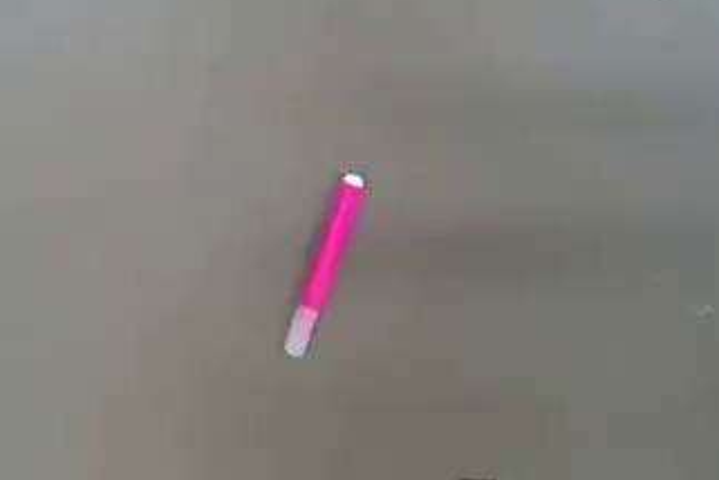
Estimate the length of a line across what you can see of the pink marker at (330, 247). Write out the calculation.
Physical span: about 13.4 cm
Edge pixels: (294, 354), (356, 174)
Span in pixels = sqrt((356 - 294)^2 + (354 - 174)^2) = 190 px
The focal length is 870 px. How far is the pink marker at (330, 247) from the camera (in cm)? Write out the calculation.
Distance = focal length * physical span / span in pixels = 870 * 13.4 / 190 = 61.4 cm
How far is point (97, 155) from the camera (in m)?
0.590
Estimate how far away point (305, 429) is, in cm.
63.0
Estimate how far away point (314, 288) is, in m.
0.600
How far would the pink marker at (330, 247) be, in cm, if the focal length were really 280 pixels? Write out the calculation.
Distance = focal length * physical span / span in pixels = 280 * 13.4 / 190 = 19.7 cm
